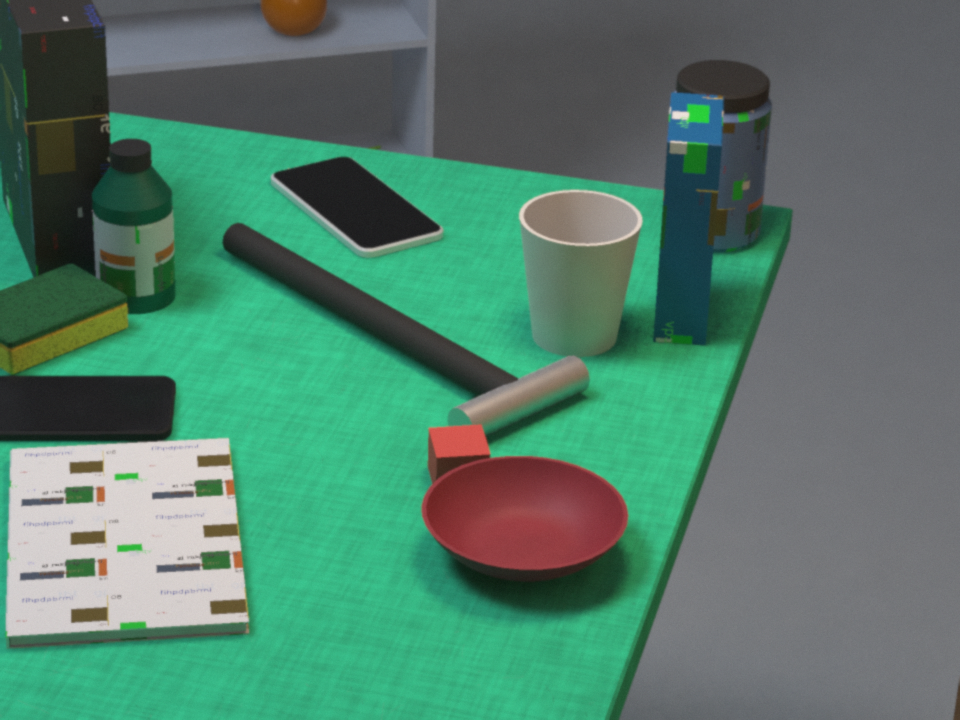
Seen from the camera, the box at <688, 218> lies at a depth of six feet.
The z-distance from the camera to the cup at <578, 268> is six feet.
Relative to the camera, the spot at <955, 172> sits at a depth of thirteen feet.
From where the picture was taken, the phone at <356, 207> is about seven feet away.
